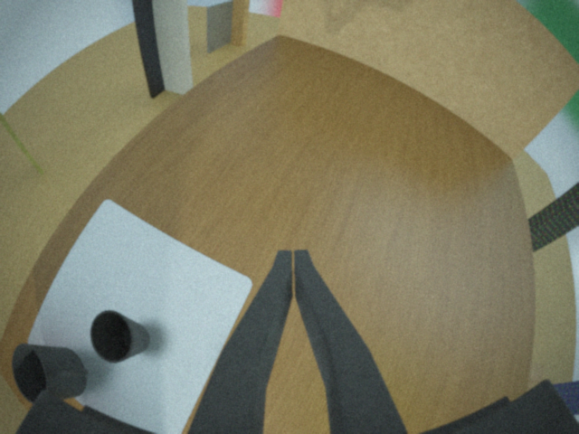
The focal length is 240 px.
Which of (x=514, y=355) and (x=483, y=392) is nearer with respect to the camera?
(x=483, y=392)

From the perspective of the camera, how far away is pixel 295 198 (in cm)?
44.0

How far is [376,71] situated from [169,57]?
5.732 ft

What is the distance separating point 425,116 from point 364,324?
0.711 meters

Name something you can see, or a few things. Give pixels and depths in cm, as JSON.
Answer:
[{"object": "cup", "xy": [118, 336], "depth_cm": 25.9}, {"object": "mug", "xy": [61, 360], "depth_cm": 19.1}]

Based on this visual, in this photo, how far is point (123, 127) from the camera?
1.622m

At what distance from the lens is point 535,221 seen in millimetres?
1460

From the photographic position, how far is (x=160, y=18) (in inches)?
49.08

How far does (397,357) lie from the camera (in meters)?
0.329

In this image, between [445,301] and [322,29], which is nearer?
[445,301]

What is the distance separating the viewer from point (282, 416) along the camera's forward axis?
26.6 cm

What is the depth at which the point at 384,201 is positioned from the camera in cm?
47.4

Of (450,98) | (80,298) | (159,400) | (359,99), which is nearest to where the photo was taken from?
(159,400)

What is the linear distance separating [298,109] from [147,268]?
48.9cm

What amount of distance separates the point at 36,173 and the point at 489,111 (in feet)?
10.115

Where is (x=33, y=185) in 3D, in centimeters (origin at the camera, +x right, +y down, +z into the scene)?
(-217.4, -26.5, 121.3)

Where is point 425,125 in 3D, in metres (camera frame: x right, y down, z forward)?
(0.440, -0.297, 0.661)

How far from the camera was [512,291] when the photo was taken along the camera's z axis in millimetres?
425
